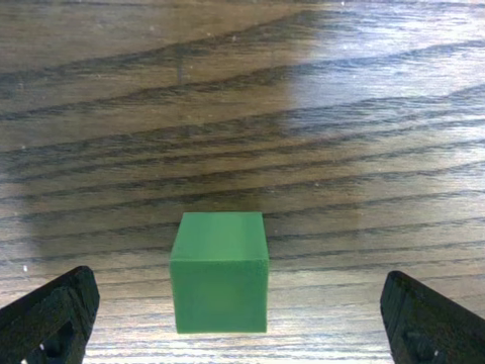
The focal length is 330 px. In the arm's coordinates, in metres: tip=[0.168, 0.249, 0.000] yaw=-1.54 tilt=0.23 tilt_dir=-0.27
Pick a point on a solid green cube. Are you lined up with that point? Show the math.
Solid green cube: at (220, 253)
Spot straight below the gripper: (241, 283)
Error right in the picture ≈ -0.005 m
Error up in the picture ≈ 0.015 m
Picture right, in the arm's axes = (cos(yaw), sin(yaw)) = (cos(-1.54), sin(-1.54)) = (0.031, -1.000)
Picture up, in the arm's axes = (-sin(yaw), cos(yaw)) = (1.000, 0.031)
Move = error right × picture right + error up × picture up = -0.005 × (0.031, -1.000) + 0.015 × (1.000, 0.031) = (0.015, 0.005) m
Target = tip + move = (0.168, 0.249) + (0.015, 0.005) = (0.183, 0.254) m
Distance to move = √(0.015² + 0.005²) = 0.016 m
Lined up (within 0.02 m)? 0.016 < 0.02, so yes
